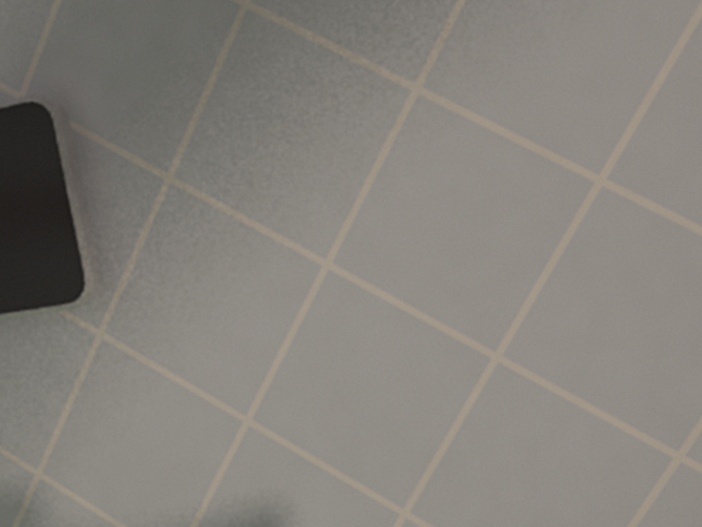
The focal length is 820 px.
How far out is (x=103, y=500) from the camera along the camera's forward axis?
0.890ft

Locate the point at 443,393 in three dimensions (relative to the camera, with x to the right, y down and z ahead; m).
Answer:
(0.028, 0.039, 0.245)

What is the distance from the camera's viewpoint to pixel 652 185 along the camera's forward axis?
229 mm

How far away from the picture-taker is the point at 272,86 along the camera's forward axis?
0.807 feet

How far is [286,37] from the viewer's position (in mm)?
244

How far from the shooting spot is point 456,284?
0.24 m

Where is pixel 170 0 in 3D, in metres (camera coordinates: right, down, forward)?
(-0.055, -0.080, 0.250)

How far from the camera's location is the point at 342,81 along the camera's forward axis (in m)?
0.24

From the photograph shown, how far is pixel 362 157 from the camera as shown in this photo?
0.24m

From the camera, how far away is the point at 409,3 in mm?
236

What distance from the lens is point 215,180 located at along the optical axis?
0.25 meters
